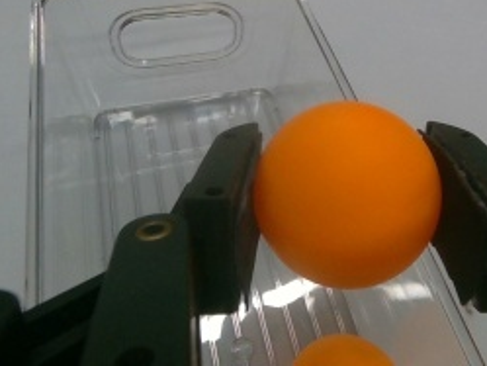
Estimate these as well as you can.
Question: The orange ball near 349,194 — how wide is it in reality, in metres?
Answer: 0.033 m

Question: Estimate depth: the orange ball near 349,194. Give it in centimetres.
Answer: 6.8 cm

